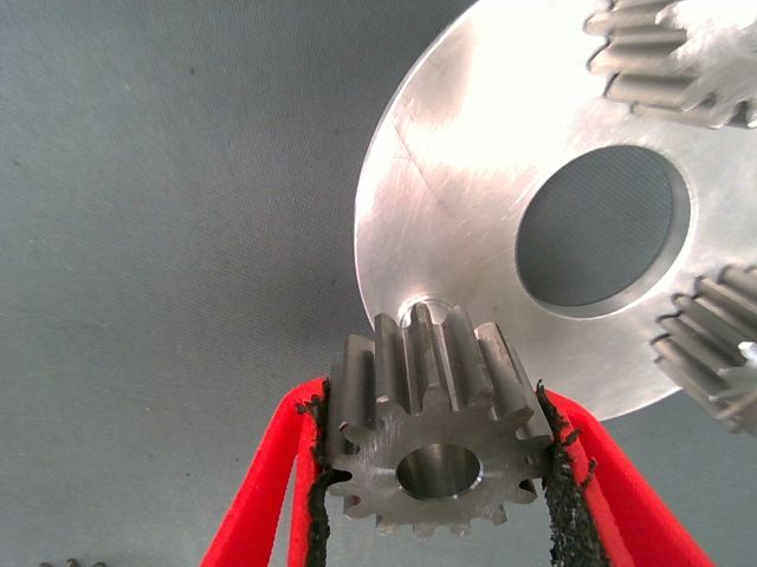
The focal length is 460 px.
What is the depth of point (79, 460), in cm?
15.5
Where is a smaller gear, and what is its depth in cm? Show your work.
Location: (440, 434)
Endpoints: (329, 415), (549, 427)
Apparent size = √((549 - 329)² + (427 - 415)²) = 220 px
True size ≈ 3.9 cm
Distance = focal length × true size / apparent size = 460 × 3.9 / 220 = 8.2 cm
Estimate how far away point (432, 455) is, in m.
0.088
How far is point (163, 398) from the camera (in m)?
0.148
